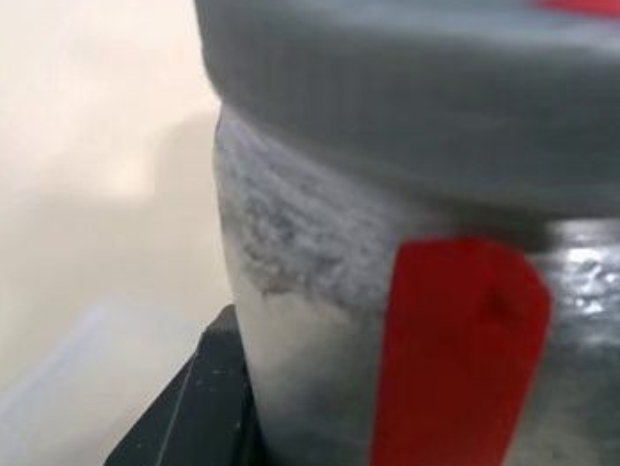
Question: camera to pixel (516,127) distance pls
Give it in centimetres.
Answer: Approximately 4.8 cm.

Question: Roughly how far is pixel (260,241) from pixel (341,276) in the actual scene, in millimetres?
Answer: It's about 8 mm.

